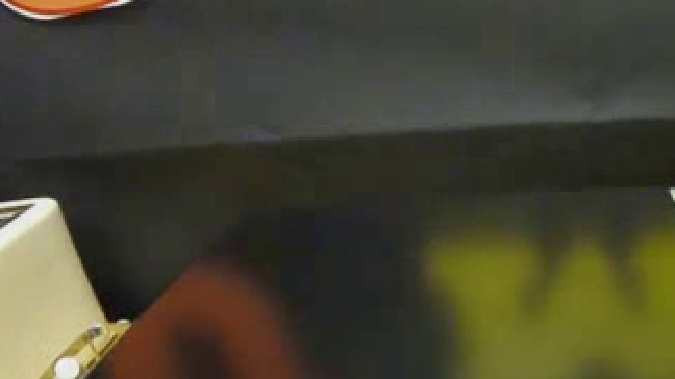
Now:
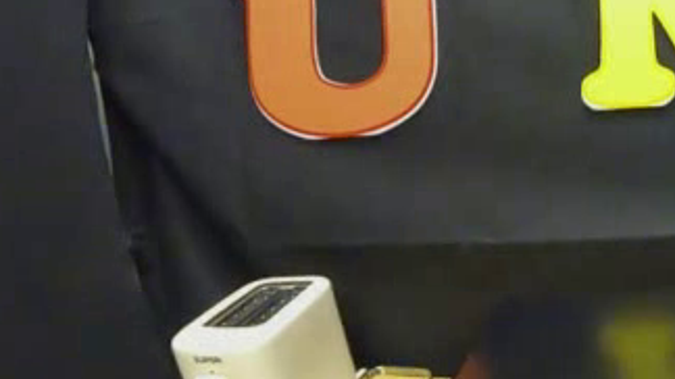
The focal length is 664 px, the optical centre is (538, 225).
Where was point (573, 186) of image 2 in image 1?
[384, 59]
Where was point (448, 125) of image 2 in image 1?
out of view
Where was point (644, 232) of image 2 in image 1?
[475, 122]
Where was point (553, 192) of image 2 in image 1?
[347, 70]
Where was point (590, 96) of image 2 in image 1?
out of view
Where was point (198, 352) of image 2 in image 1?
out of view
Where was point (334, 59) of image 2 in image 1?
out of view
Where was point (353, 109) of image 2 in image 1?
out of view
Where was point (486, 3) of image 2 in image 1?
out of view
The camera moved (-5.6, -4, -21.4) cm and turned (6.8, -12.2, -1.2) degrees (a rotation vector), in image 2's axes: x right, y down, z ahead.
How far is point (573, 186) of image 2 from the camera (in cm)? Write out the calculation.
In image 1: (384, 59)
Lens distortion: too large to triangulate
Depth by eye: about 76.0 cm
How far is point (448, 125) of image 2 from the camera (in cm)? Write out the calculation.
In image 1: out of view, so can't triangulate
Depth by eye: about 77.3 cm
